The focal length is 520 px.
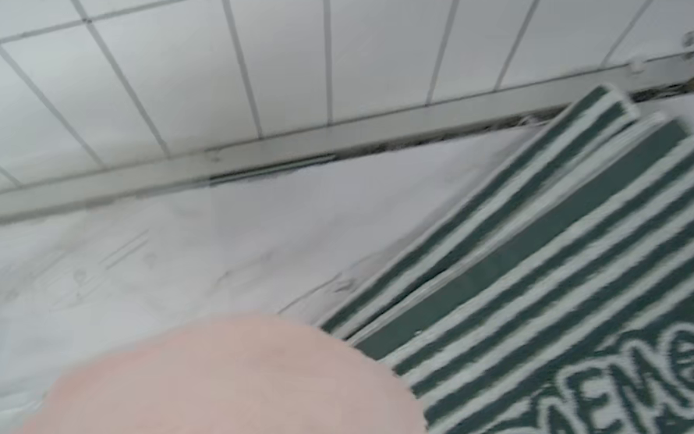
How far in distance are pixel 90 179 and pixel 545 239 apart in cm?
34.0

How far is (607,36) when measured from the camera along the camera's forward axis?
39.8 centimetres

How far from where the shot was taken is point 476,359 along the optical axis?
348 millimetres

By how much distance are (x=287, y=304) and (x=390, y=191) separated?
111 mm

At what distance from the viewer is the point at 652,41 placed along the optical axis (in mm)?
415

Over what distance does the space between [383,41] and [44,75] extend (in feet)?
0.671

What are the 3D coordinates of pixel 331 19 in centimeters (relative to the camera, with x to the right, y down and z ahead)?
(-1.2, -10.3, 32.1)

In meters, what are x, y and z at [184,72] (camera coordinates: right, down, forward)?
(-0.103, -0.082, 0.329)

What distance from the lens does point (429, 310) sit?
36.1cm

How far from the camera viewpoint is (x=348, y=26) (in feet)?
1.079

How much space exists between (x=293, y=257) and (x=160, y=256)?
0.339ft

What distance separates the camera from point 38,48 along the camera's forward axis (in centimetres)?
28.6

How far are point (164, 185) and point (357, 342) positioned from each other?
7.39 inches

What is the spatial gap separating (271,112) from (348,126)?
0.211 ft

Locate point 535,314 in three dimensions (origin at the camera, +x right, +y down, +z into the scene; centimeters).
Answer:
(12.1, 6.2, 36.1)

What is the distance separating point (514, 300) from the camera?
365 millimetres

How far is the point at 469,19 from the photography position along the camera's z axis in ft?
1.145

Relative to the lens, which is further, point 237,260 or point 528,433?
point 237,260

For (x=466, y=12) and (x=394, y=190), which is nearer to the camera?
(x=466, y=12)

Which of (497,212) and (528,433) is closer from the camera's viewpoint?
(528,433)

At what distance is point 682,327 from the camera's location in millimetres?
357
